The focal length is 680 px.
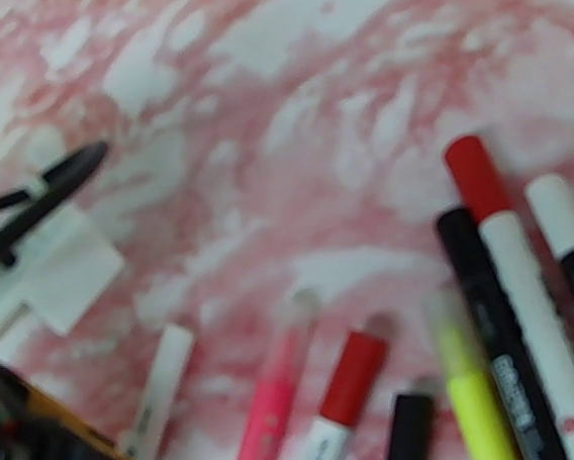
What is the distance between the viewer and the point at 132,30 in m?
0.444

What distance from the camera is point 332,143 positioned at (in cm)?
31.6

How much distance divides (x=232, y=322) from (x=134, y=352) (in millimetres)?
66

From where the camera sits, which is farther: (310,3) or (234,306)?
(310,3)

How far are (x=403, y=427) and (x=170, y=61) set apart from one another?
0.269 meters

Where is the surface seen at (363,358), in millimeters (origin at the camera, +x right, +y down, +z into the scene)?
(29, 50, 259)

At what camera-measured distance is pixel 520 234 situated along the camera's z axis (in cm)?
23.9

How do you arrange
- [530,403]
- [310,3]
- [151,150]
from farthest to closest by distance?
[151,150]
[310,3]
[530,403]

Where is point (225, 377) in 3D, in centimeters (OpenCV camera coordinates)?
(-2.9, 6.8, 30.8)

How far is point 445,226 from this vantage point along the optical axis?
258 millimetres

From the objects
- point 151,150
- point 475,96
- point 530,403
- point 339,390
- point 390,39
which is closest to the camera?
point 530,403

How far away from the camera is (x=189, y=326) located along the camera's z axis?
330 mm

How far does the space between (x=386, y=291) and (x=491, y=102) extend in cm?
9.2

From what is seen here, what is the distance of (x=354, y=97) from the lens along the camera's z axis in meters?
0.317

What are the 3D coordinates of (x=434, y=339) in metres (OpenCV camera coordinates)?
(0.056, 0.042, 0.253)

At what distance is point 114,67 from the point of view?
0.441 meters

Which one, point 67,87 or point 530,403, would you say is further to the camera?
point 67,87

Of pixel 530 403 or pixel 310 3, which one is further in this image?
pixel 310 3

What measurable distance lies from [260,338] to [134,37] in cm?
24.2

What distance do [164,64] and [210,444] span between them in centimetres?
23.3

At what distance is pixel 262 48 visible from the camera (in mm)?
365

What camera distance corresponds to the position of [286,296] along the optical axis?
0.303 metres

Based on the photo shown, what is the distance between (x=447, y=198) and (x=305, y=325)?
3.20 inches
